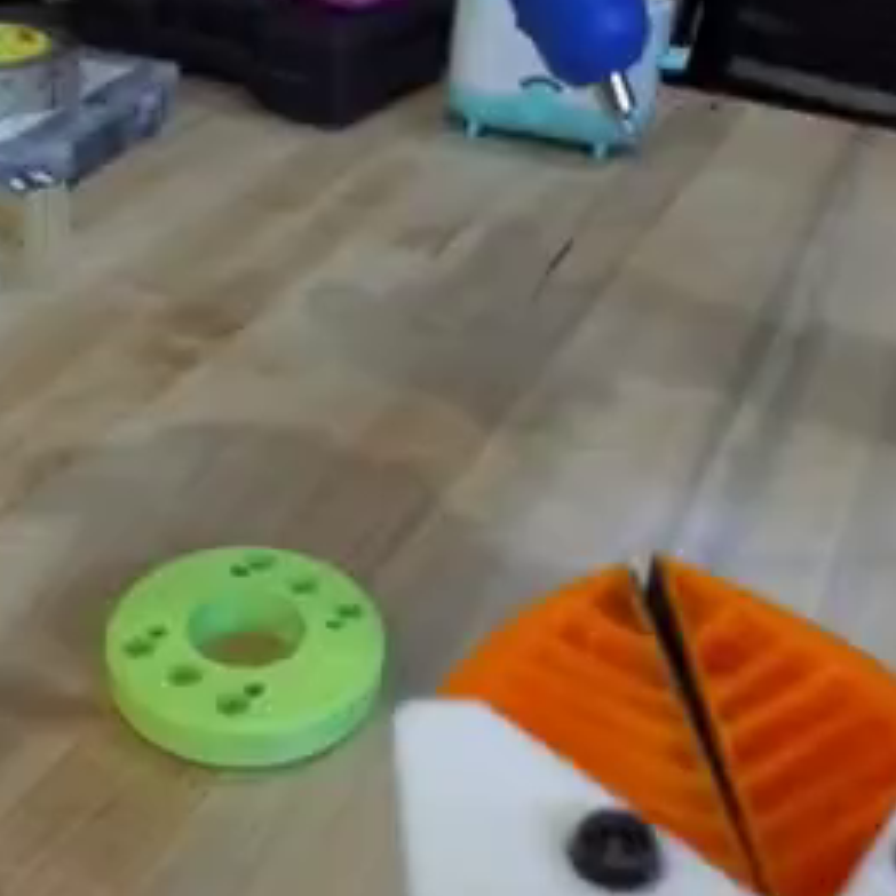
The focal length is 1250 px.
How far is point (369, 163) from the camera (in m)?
0.78
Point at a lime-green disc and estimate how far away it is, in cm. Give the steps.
Location: (242, 643)
Opposite edges: (108, 659), (382, 659)
Span in pixels = 382 - 108 = 274 px
Physical span ≈ 8.5 cm
Distance from the camera = focal length × physical span / span in pixels = 1250 × 8.5 / 274 = 38.8 cm
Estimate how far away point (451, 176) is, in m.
0.76
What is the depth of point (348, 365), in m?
0.57
